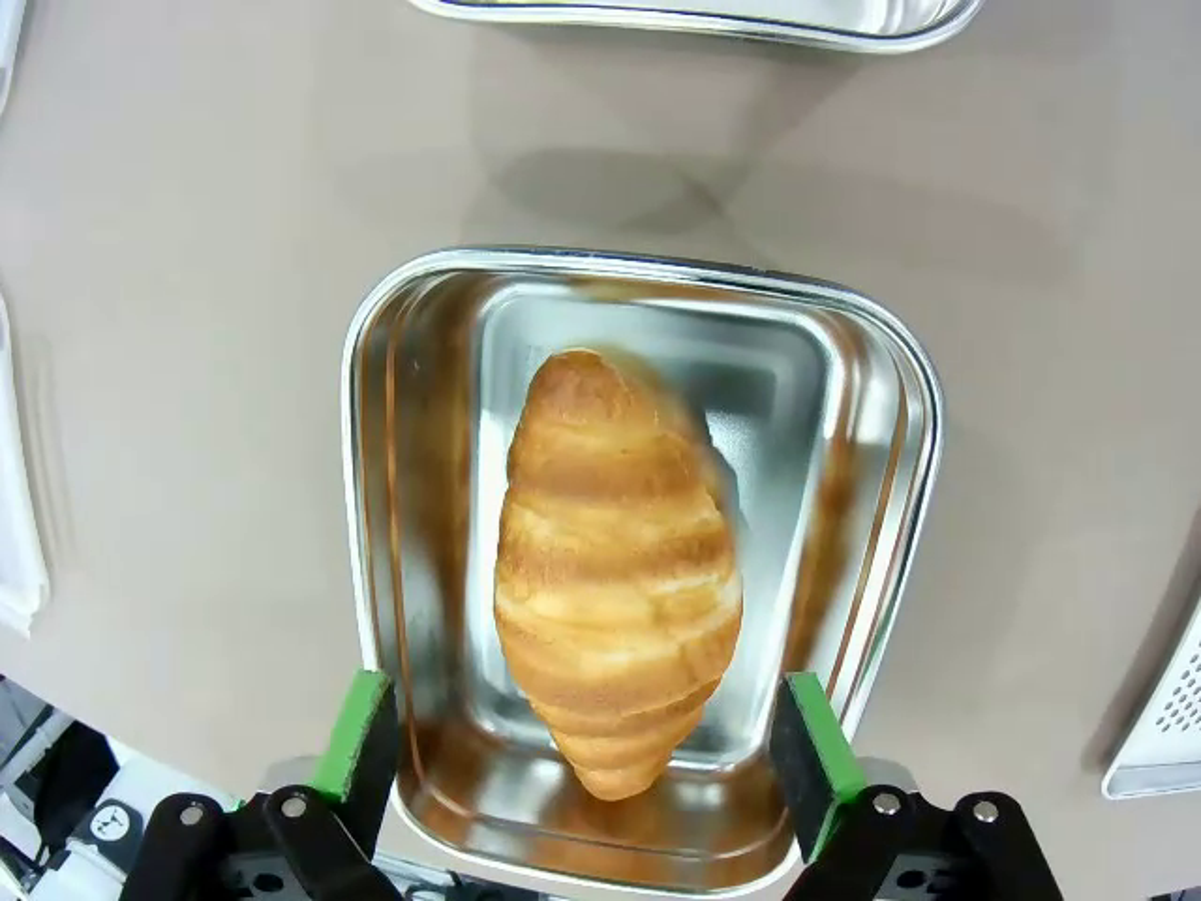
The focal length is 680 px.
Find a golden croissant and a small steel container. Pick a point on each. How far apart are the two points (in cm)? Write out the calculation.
Golden croissant: at (618, 565), depth ≈ 16.3 cm
Small steel container: at (378, 376), depth ≈ 14.8 cm
Gap in the image plane ≈ 7.1 cm
Depth gap = 16.3 - 14.8 = 1.5 cm
Straight-line distance = √(gap in the image plane² + depth gap²) = √(7.1² + 1.5²) = 7.3 cm
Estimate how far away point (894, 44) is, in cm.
9.6
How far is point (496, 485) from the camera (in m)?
0.197
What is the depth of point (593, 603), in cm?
16.4
